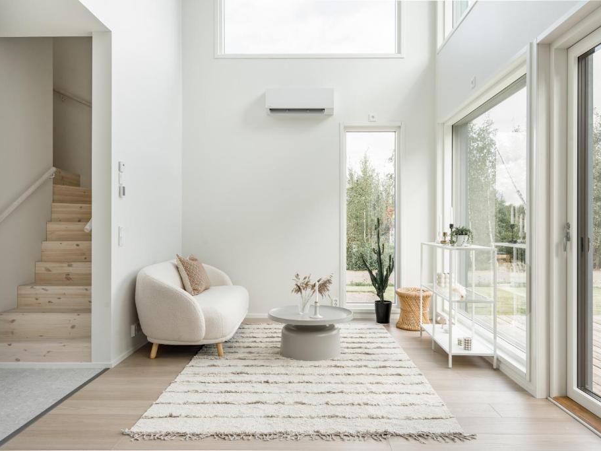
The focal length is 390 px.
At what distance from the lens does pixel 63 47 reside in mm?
4460

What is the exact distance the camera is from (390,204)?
4.49m

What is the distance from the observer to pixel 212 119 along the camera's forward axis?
14.6ft

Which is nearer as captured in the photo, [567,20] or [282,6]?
[567,20]

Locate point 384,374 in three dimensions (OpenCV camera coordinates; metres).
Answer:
(0.58, 1.02, 2.68)

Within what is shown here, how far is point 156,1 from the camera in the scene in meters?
3.65

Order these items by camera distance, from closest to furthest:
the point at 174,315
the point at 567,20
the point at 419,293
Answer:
the point at 567,20, the point at 174,315, the point at 419,293

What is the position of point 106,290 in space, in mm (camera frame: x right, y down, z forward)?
(-1400, 472, 2838)

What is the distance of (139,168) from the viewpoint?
3297 mm

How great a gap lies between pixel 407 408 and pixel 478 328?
1664mm

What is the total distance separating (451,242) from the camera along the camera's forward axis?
122 inches

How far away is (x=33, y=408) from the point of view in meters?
2.20

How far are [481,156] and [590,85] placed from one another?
4.45 feet

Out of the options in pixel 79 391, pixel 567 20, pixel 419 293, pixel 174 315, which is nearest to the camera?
pixel 567 20

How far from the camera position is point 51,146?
370 centimetres

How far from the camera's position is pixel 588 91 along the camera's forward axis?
2185 millimetres

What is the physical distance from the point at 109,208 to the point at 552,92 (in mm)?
3014

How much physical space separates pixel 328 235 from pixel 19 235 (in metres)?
2.90

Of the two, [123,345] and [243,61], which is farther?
[243,61]

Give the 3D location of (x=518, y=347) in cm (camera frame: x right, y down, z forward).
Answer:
(163, 91, 290)

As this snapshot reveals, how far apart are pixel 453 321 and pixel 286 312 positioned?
173cm

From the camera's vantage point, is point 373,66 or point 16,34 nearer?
point 16,34

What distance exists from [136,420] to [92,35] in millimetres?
2630
